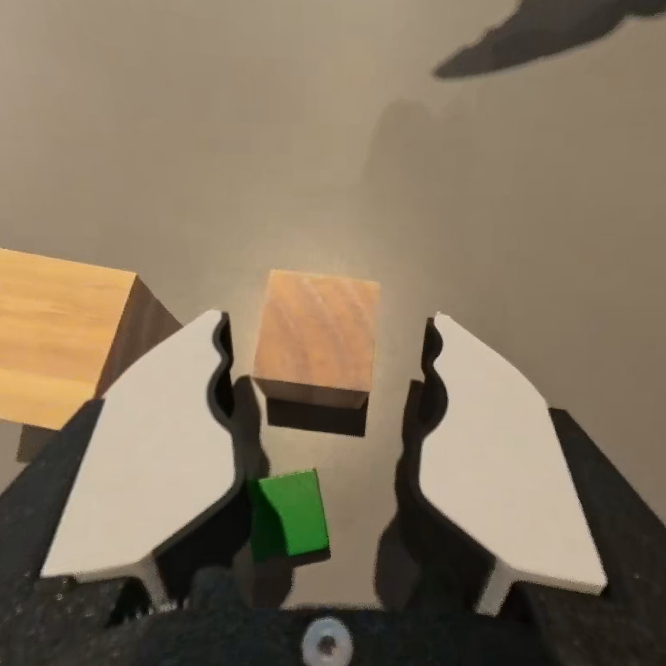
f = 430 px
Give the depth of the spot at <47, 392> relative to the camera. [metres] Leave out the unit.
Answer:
0.121
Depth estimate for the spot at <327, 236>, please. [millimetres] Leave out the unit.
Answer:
197
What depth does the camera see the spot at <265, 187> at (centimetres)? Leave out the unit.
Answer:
20.4
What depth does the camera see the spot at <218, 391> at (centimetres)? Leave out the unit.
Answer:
9.5
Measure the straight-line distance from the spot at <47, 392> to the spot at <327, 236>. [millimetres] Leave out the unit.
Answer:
124
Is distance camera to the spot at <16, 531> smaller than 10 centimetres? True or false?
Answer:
True.
